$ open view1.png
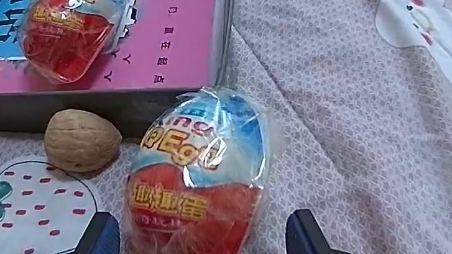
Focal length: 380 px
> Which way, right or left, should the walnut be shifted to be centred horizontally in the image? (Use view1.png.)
right
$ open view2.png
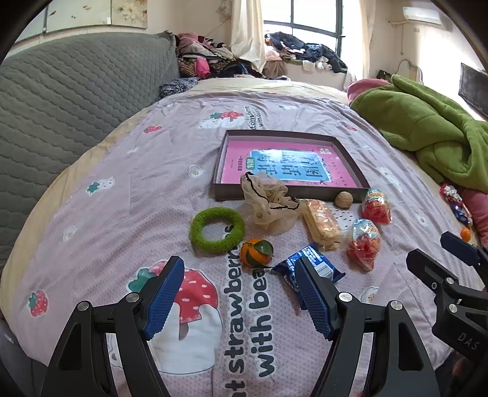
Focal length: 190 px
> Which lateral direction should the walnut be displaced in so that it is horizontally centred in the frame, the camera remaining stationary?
left
